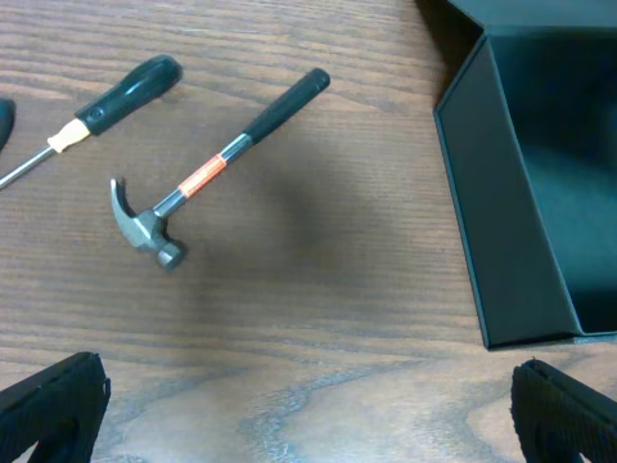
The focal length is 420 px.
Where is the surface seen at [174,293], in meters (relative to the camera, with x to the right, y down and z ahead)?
(-0.081, 0.038, 0.253)

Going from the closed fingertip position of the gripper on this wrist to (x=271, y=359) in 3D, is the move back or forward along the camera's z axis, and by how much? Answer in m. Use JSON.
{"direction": "forward", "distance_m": 0.151}

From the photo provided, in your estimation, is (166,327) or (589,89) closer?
(166,327)

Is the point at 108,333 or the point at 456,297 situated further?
the point at 456,297

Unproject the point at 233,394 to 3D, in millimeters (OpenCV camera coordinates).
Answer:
(-43, 93, 238)

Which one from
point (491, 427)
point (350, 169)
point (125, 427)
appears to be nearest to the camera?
point (125, 427)

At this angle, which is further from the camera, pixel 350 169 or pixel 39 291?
pixel 350 169

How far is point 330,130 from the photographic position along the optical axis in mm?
305

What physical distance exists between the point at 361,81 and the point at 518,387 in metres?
0.28

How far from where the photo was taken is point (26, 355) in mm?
233

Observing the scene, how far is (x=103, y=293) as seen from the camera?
0.25m

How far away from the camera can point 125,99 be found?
0.28 meters

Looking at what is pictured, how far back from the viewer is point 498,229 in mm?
243

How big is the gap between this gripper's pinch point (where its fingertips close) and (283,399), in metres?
0.16

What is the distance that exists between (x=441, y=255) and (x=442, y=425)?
0.344 feet

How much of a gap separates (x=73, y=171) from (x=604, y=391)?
0.37 metres

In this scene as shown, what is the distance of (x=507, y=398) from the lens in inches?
9.96

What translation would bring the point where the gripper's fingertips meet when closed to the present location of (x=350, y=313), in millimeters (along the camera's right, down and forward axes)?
(26, 17, 165)

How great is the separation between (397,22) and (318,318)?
25.5 cm

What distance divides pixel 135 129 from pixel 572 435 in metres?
0.29

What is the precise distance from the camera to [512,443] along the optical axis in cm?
24.5

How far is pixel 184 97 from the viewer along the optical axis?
0.30m

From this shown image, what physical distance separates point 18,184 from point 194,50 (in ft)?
0.51

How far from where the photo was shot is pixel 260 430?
0.763 feet

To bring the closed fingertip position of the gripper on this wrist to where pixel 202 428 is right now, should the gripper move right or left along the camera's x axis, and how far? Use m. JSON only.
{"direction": "left", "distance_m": 0.058}

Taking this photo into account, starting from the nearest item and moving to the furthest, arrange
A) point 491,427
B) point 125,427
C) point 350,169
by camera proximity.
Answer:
point 125,427
point 491,427
point 350,169

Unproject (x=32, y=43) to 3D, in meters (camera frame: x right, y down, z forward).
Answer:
(-0.201, -0.138, 0.303)
